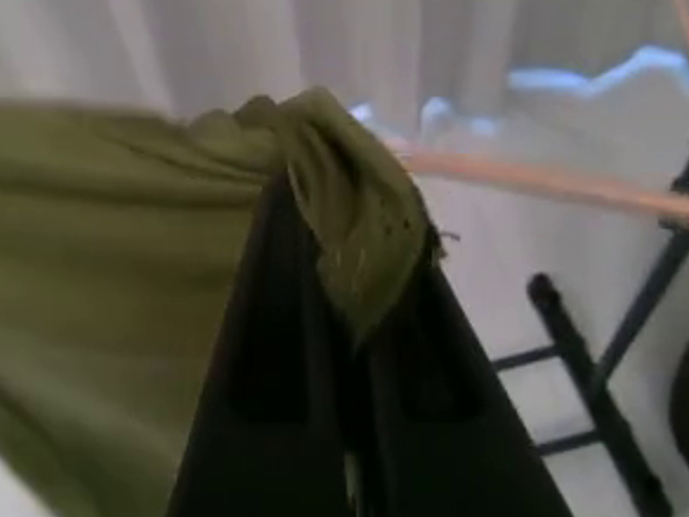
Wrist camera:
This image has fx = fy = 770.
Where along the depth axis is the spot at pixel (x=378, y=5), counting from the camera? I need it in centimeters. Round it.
128 cm

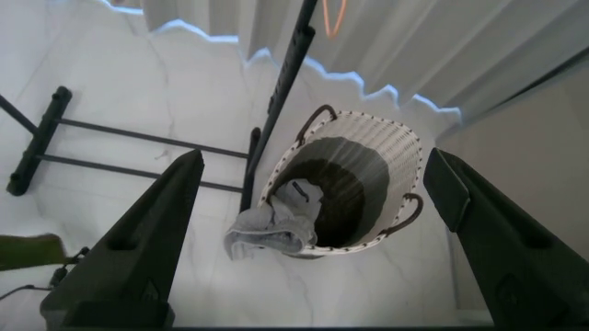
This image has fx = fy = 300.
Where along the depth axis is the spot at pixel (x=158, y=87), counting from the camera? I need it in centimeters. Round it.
120 cm

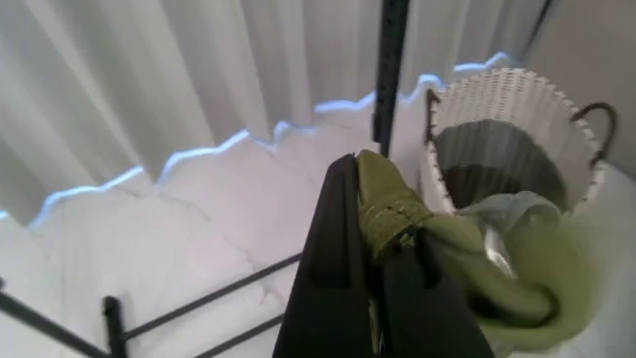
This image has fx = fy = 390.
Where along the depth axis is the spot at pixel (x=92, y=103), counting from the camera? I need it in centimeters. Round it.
113 cm

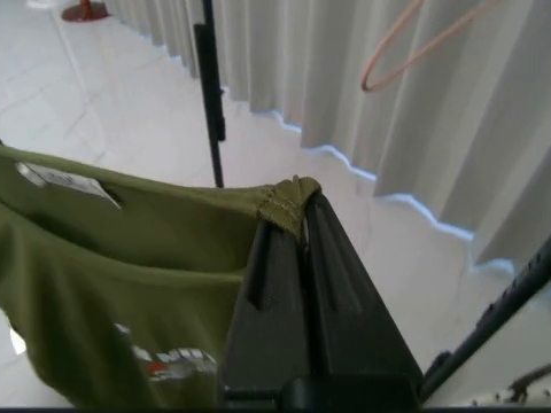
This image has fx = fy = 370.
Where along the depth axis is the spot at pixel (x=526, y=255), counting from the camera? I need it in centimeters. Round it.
115 cm

